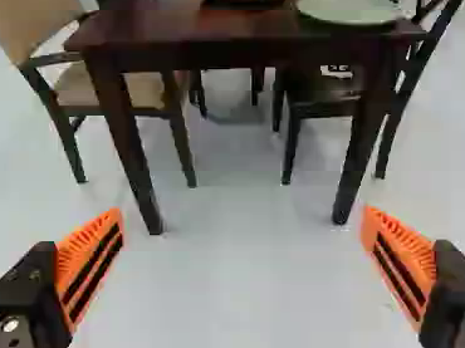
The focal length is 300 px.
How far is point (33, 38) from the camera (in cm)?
89.1
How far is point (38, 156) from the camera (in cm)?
137.8
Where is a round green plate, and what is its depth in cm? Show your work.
Position in the image: (332, 8)
Edge pixels: (298, 9), (400, 9)
Size in the image = 400 − 298 = 102 px
Real size ≈ 25.1 cm
Depth = focal length × real size ÷ size in the image = 300 × 25.1 ÷ 102 = 73.8 cm
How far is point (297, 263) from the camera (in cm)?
100.1
